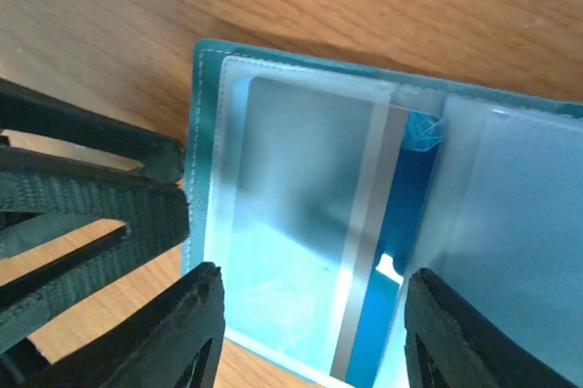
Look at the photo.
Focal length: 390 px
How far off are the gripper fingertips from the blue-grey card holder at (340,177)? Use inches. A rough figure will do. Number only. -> 1
